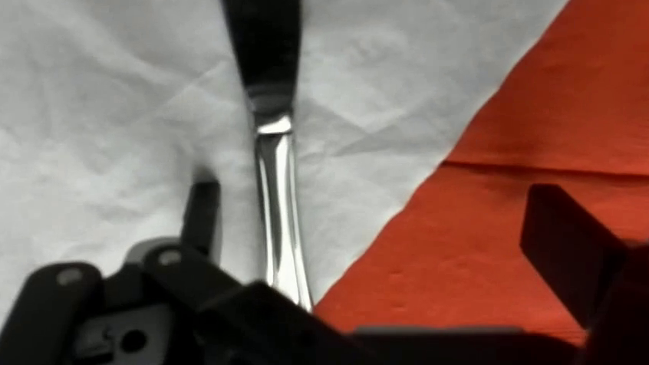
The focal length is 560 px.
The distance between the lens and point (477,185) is 17 centimeters.
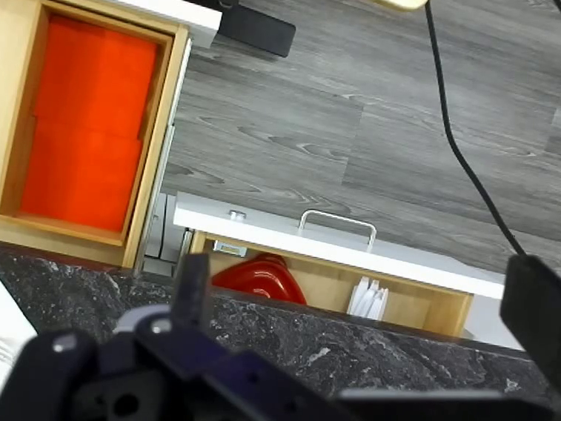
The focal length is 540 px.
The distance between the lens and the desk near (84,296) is 57 centimeters.
